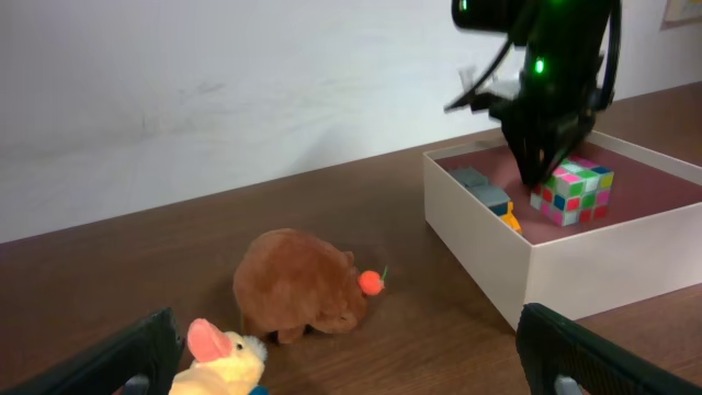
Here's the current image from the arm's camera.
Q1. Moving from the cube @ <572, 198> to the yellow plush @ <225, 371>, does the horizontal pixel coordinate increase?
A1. No

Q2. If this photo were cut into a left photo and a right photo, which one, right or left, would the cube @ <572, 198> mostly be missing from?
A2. Left

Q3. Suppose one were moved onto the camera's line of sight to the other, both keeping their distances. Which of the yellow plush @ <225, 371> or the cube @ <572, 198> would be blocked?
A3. The cube

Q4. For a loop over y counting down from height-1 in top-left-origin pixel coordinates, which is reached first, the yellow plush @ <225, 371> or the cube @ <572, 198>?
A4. The yellow plush

